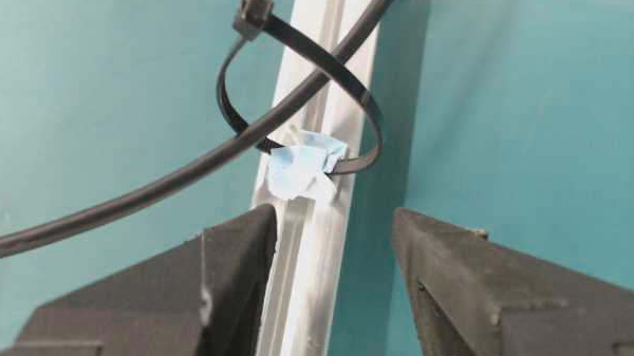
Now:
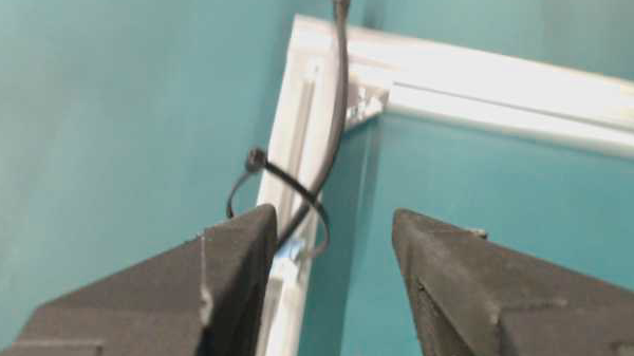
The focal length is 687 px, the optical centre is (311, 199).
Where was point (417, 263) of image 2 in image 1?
on the gripper
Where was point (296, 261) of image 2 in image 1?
[333, 175]
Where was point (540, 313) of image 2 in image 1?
on the gripper
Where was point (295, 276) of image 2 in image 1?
[332, 195]
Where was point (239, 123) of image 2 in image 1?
out of view
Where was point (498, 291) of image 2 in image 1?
on the gripper
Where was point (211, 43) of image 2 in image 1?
out of view
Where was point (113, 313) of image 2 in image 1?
on the gripper
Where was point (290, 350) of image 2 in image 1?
[323, 302]
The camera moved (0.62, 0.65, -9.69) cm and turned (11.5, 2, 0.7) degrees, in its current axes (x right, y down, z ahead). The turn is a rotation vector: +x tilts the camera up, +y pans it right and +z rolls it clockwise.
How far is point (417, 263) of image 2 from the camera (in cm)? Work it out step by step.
Match in image 1: it moves with the camera, so can't triangulate
Depth ≈ 13.0 cm
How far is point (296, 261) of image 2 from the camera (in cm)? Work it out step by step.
Match in image 1: (333, 175)
Lens distortion: small
Without the rotation = (333, 175) rotated by (-11.5, -2, -0.7) degrees = (310, 314)
Disparity in y = 314 - 261 = 53 px
Pixels from centre = 314 - 199 = 115 px
Depth = (focal length · move down - pixels from centre · move ahead) / disparity = (687 · 0.65 - 115 · (-9.69)) / 53 = (446.55 - (-1114.35)) / 53 = 1560.9 / 53 = 29.5 cm
